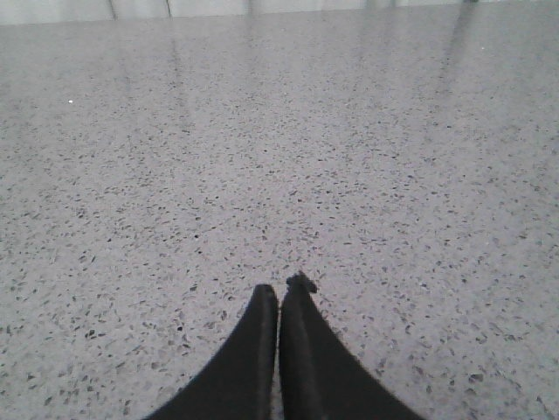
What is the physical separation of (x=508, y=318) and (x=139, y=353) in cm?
13.5

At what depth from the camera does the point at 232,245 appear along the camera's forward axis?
19.8 centimetres

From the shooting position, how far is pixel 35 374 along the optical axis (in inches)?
5.81

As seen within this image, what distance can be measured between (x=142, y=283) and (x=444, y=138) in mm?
202

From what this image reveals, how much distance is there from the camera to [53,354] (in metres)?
0.154

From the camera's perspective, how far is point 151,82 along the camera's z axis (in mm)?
377

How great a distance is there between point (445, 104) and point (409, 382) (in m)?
0.233

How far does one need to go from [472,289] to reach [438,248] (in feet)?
0.080

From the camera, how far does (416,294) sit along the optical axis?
17.1 centimetres

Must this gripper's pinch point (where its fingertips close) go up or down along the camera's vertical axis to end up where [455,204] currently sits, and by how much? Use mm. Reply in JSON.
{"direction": "up", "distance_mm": 27}

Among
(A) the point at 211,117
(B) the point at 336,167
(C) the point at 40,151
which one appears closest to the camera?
(B) the point at 336,167

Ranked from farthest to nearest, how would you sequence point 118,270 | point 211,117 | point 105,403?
point 211,117 > point 118,270 > point 105,403

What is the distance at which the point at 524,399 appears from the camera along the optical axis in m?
0.135

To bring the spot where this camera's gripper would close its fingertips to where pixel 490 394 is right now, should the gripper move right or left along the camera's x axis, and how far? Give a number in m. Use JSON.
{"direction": "right", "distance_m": 0.067}

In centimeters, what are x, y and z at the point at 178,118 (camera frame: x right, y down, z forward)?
(-7.4, -5.4, 31.4)

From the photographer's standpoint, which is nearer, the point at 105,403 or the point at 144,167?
the point at 105,403

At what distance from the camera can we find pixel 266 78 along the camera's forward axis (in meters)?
0.379

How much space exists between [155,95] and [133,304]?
222 millimetres

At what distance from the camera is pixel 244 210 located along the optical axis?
0.220 m

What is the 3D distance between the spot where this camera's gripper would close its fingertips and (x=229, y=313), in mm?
55

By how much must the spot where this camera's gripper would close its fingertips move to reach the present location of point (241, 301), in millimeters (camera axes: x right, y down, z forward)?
(-15, 10, 54)

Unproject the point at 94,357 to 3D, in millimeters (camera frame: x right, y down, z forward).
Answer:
(-65, 58, 152)

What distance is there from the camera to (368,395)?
0.221 feet

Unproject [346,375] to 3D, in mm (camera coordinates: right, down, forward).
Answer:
(11, 31, 73)

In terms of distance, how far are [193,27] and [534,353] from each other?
49.5cm

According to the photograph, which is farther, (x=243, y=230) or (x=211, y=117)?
(x=211, y=117)

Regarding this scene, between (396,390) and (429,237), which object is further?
(429,237)
